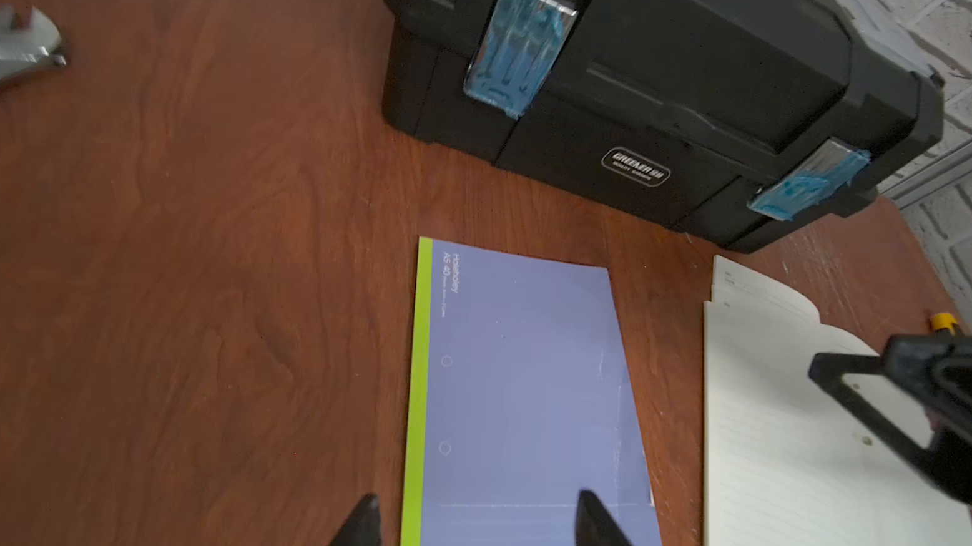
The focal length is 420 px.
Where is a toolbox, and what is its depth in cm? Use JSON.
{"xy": [634, 45], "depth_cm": 25.7}
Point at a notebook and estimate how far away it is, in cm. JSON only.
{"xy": [521, 409], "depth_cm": 26.8}
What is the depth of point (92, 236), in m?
0.223
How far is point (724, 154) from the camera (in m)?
0.318
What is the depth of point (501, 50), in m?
0.257
